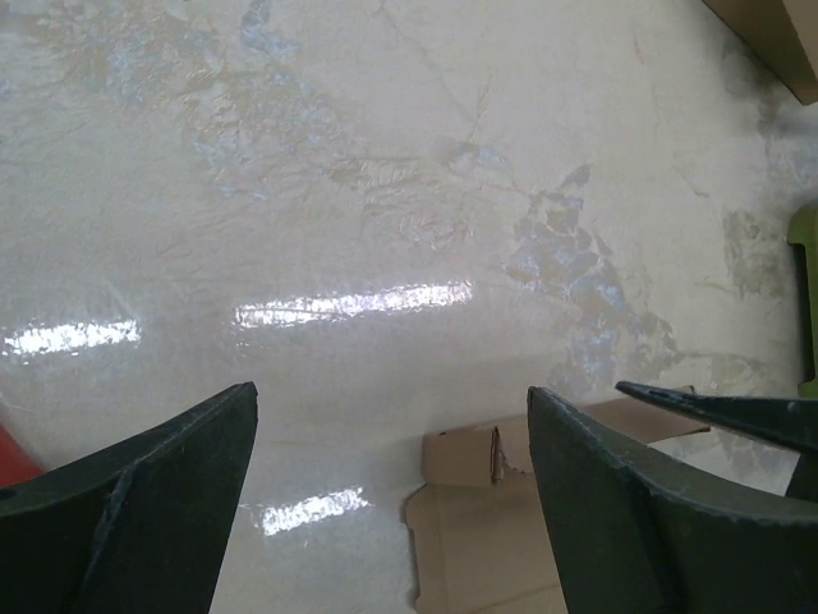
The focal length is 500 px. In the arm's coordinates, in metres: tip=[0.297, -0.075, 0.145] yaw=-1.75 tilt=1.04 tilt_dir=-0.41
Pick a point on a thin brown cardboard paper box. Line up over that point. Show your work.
Thin brown cardboard paper box: at (483, 559)
Going straight down, the gripper lands at: (309, 391)
Gap right in the picture ≈ 0.110 m
Gap up in the picture ≈ -0.101 m
Picture right, in the arm's axes = (cos(yaw), sin(yaw)) = (cos(-1.75), sin(-1.75)) = (-0.178, -0.984)
Picture up, in the arm's axes = (-sin(yaw), cos(yaw)) = (0.984, -0.178)
Move = gap right × picture right + gap up × picture up = 0.110 × (-0.178, -0.984) + (-0.101) × (0.984, -0.178) = (-0.119, -0.090) m
Target = tip + move = (0.297, -0.075) + (-0.119, -0.090) = (0.178, -0.165) m
Distance to move = √((-0.119)² + (-0.090)²) = 0.149 m
Lined up to begin with (within 0.02 m)? 0.149 ≥ 0.02, so no
